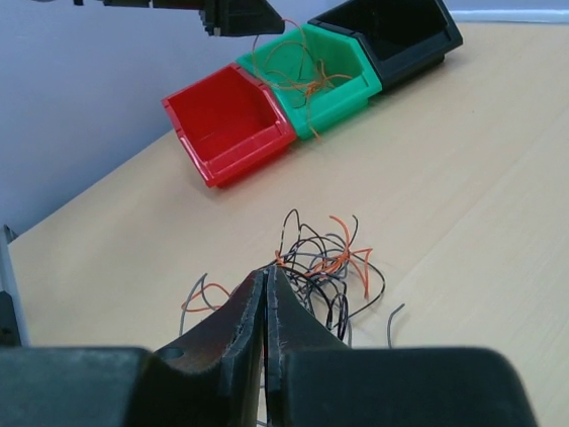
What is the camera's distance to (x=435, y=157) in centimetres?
40.2

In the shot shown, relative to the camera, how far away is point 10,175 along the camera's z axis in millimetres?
613

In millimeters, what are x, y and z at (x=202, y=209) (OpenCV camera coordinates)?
(-97, -4, 476)

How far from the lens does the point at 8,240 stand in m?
0.60

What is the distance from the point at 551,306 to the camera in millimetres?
258

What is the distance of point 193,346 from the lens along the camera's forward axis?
0.250 ft

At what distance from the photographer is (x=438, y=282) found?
11.74 inches

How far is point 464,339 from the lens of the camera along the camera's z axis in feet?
0.86

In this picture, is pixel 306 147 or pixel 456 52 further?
pixel 456 52

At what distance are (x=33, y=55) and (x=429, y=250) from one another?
0.60 metres

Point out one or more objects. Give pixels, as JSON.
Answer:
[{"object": "tangled cables", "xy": [324, 261]}]

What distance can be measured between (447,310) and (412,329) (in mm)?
28

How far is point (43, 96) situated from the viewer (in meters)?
0.60

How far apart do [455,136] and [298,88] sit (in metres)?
0.26

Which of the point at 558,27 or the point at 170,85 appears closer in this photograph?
the point at 558,27

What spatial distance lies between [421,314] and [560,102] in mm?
276

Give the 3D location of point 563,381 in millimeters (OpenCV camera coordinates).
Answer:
(160, 97, 225)

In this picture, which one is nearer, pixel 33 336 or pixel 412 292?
pixel 412 292
